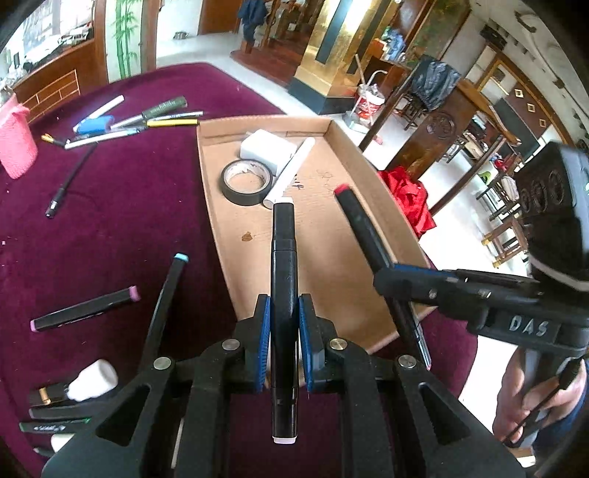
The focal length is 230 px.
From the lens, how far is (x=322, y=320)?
0.096 m

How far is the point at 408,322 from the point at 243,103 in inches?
16.13

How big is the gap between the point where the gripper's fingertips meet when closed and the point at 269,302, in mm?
19

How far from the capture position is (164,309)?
0.540ft

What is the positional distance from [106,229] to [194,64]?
496 mm

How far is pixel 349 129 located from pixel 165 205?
2.051m

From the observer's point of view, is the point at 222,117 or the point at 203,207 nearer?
the point at 203,207

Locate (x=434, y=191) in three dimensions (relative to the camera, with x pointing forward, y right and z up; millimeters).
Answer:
(1768, 1437, 479)

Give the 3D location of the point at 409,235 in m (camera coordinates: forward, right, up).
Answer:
(0.235, 0.147, 0.008)

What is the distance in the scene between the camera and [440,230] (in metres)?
1.543

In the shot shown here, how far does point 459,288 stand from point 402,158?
2.445 feet

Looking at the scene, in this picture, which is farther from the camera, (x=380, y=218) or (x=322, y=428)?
(x=380, y=218)

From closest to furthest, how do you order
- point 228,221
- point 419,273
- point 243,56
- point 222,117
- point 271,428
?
point 419,273 → point 271,428 → point 228,221 → point 222,117 → point 243,56

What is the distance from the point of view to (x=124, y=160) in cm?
23.7

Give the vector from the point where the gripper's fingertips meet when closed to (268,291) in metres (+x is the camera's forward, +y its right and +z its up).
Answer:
(0.075, -0.013, -0.011)

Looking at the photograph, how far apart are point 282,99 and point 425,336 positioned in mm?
2183

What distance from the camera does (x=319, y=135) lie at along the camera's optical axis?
0.330m

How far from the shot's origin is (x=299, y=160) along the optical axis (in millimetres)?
276

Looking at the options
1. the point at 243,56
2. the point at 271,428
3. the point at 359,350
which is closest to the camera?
the point at 359,350

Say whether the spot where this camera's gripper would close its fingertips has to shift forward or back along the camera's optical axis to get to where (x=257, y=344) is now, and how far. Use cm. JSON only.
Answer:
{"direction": "back", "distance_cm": 5.0}

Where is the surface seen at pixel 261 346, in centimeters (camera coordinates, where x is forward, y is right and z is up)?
(8.0, -0.8, -4.0)

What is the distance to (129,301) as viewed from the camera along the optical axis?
16.0 centimetres

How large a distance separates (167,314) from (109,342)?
7.0 centimetres

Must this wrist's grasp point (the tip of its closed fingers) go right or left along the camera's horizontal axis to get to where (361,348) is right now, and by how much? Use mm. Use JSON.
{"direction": "right", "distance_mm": 29}

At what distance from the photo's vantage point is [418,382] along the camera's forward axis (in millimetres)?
53

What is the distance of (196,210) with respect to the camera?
231 mm
